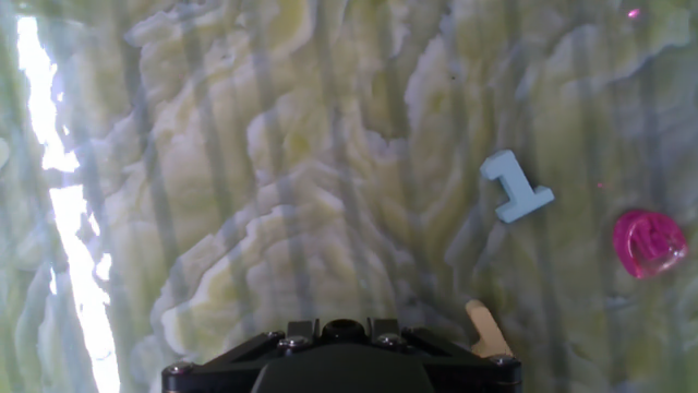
### is point <612, 219> further away than 15 cm from cam
Yes or no?
Yes.

### Using depth, how far is point <658, 204> from point <386, 66> (centimeters)? No need to be exact. Tell me briefly.
roughly 20 cm

### What depth does the camera see point <615, 93> at (centimeters)? No need to be exact. Tell me briefly.
Its depth is about 32 cm.

### Q: distance between point <612, 219> and point <615, 93> (centimeters)? No need to be exact. Tell me briefly.
They're about 8 cm apart.

### How far is point <386, 66> from where the picture was taken (centimeters)? No need to be exact. Tell me briefly.
31 cm.

### If I'm looking through this camera, how far away is point <111, 226> (centimeters)? No need to be exact. Tell me briefly.
The camera is 32 cm from point <111, 226>.

### Say how far point <111, 226> is from point <497, 312>. In centimeters, please. No need to be exact. Tell me briefly.
Around 26 cm, point to point.

### Guess how far point <220, 204> is from the lens. In centimeters, please. No need to be exact. Tell me briefly.
32 cm, roughly.

